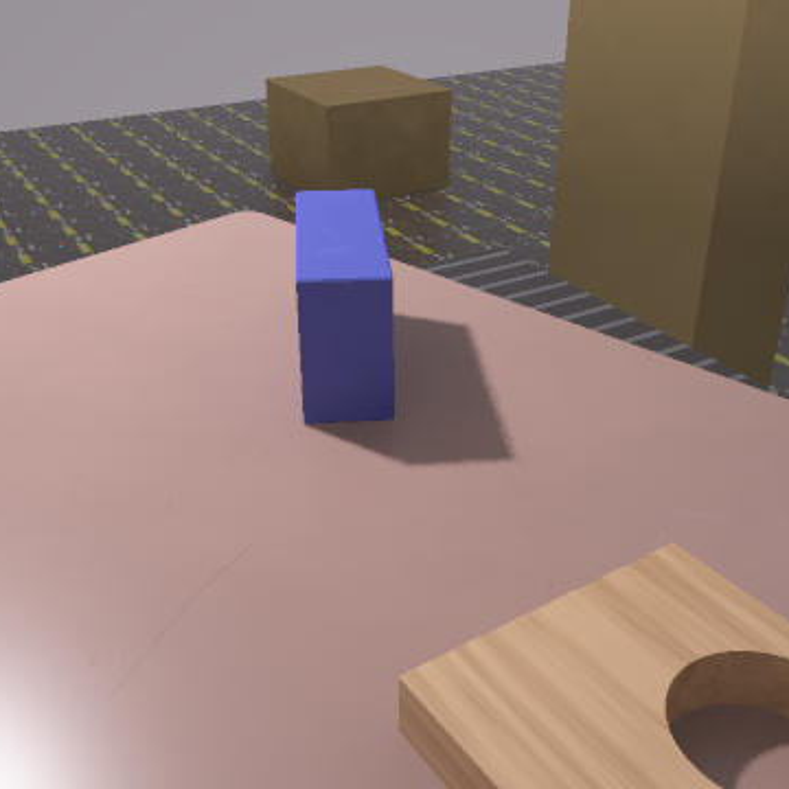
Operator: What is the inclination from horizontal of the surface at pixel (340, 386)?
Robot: 90 degrees.
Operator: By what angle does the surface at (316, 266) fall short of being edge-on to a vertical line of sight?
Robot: 90 degrees.
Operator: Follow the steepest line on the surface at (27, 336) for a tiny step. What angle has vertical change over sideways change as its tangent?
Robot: 0 degrees.
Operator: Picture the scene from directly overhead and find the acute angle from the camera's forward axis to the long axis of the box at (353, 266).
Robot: 5 degrees.
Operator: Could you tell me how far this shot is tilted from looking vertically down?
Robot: 61 degrees.
